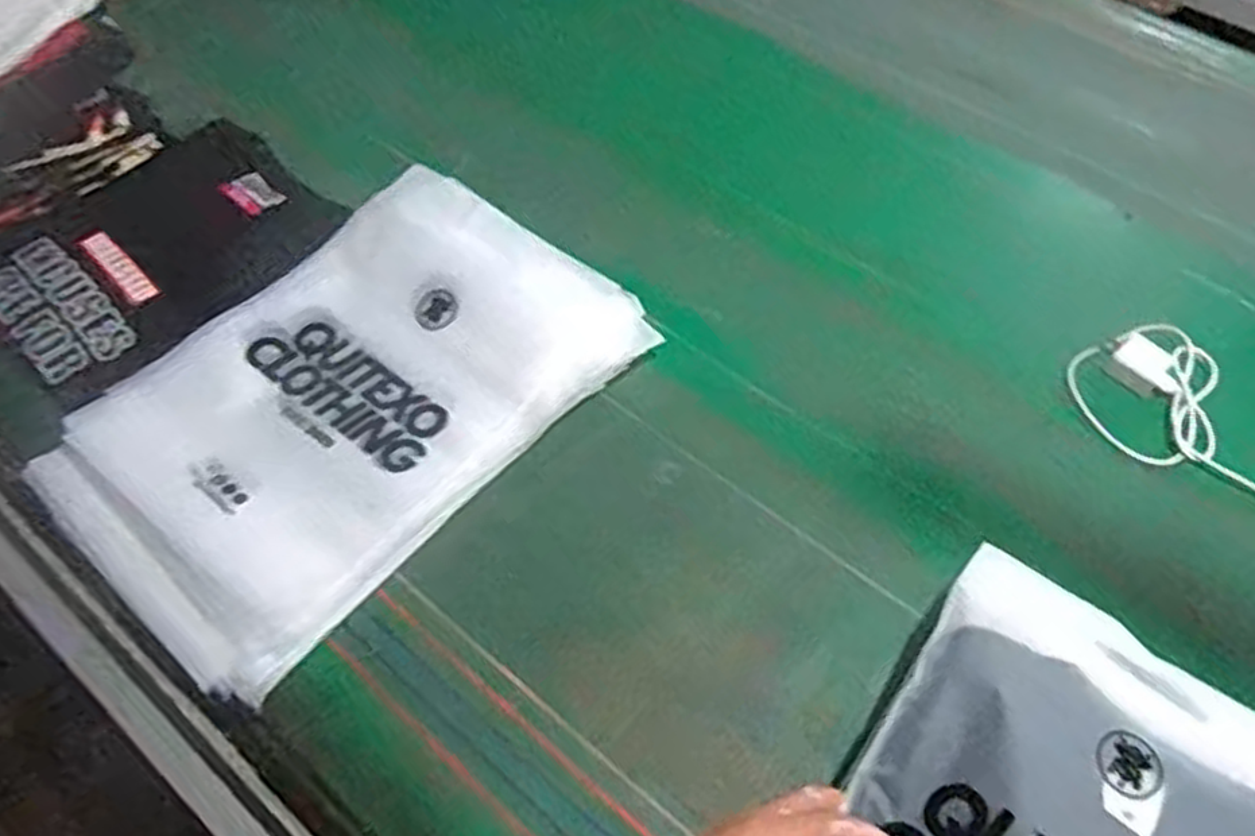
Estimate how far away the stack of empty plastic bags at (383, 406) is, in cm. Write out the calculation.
Opposite edges: (129, 608), (542, 236)
Real size ≈ 44.2 cm
Apparent size = √((542 - 129)² + (608 - 236)²) = 556 px
Focal length ≈ 890 px
Distance = focal length · real size / apparent size = 890 · 44.2 / 556 = 70.8 cm
